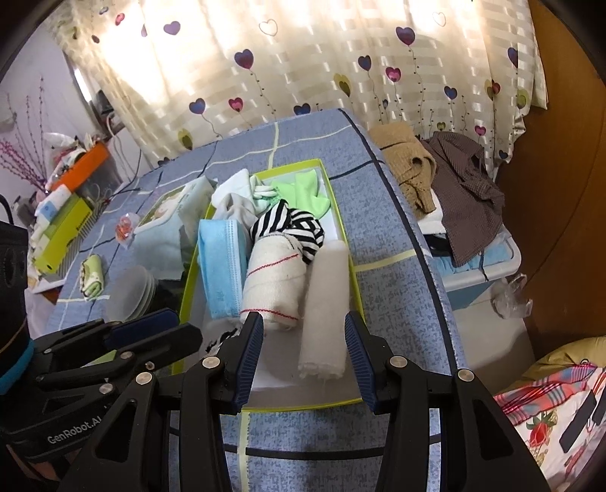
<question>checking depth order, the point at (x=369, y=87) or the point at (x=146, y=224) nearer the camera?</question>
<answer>point at (x=146, y=224)</answer>
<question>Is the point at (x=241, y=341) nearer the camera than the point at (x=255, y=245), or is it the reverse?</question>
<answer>point at (x=241, y=341)</answer>
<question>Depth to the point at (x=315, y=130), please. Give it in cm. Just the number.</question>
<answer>42.9</answer>
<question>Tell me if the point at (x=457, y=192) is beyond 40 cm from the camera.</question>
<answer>yes</answer>
